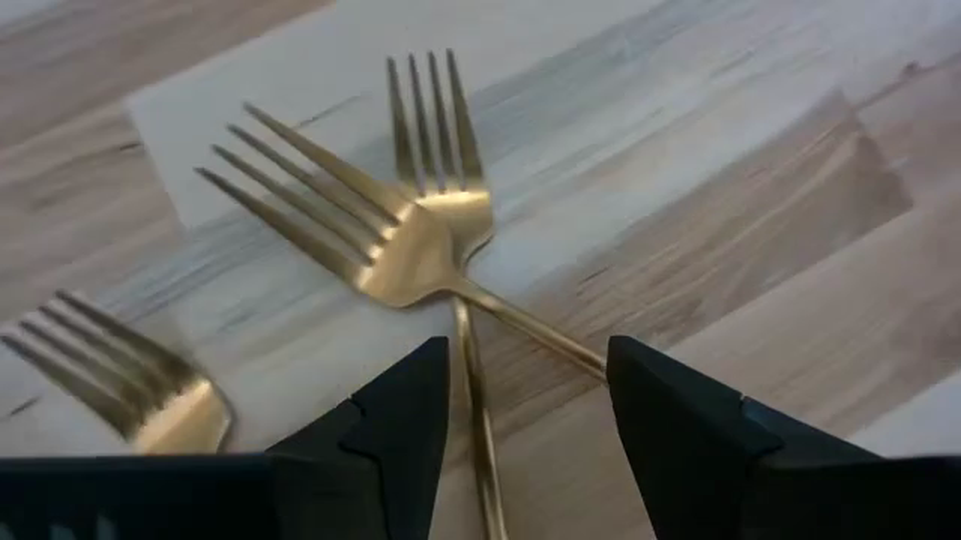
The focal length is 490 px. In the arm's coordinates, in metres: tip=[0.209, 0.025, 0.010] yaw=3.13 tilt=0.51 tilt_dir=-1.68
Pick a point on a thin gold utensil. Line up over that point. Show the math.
Thin gold utensil: at (388, 249)
Going straight down, the gripper lands at: (519, 358)
Gap right in the picture ≈ -0.035 m
Gap up in the picture ≈ 0.029 m
Picture right, in the arm's axes = (cos(yaw), sin(yaw)) = (cos(3.13), sin(3.13)) = (-1.000, 0.012)
Picture up, in the arm's axes = (-sin(yaw), cos(yaw)) = (-0.012, -1.000)
Move = gap right × picture right + gap up × picture up = -0.035 × (-1.000, 0.012) + 0.029 × (-0.012, -1.000) = (0.035, -0.029) m
New position = tip + move = (0.209, 0.025) + (0.035, -0.029) = (0.244, -0.004) m
Distance to move = √(0.035² + (-0.029)²) = 0.045 m
Lined up before the move (within 0.02 m)? 0.045 ≥ 0.02, so no
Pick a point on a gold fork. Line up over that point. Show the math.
Gold fork: at (458, 201)
Going straight down, the gripper lands at: (519, 358)
Gap right in the picture ≈ -0.016 m
Gap up in the picture ≈ 0.043 m
Picture right, in the arm's axes = (cos(yaw), sin(yaw)) = (cos(3.13), sin(3.13)) = (-1.000, 0.012)
Picture up, in the arm's axes = (-sin(yaw), cos(yaw)) = (-0.012, -1.000)
Move = gap right × picture right + gap up × picture up = -0.016 × (-1.000, 0.012) + 0.043 × (-0.012, -1.000) = (0.015, -0.043) m
New position = tip + move = (0.209, 0.025) + (0.015, -0.043) = (0.224, -0.018) m
Distance to move = √(0.015² + (-0.043)²) = 0.046 m
Lined up before the move (within 0.02 m)? 0.046 ≥ 0.02, so no
